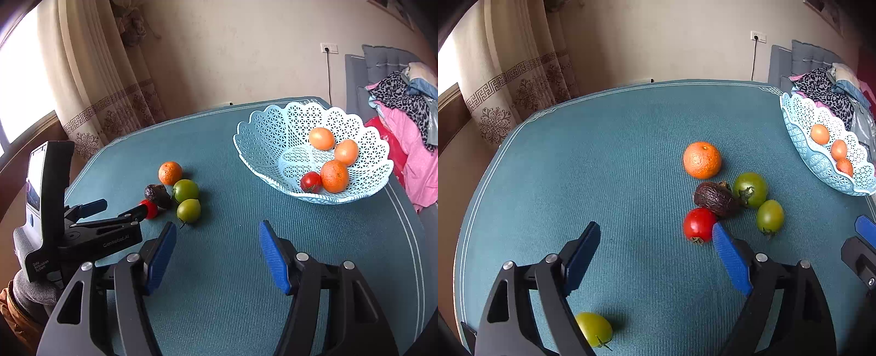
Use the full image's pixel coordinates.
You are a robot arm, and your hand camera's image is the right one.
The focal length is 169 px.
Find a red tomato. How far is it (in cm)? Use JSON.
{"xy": [698, 225], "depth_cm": 12.0}
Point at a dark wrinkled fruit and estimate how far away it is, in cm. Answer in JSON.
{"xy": [714, 198], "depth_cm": 12.1}
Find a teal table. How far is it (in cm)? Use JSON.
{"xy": [575, 178], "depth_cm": 19.1}
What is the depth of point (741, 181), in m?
0.138
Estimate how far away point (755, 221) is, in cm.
13.8
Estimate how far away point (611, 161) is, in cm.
20.4
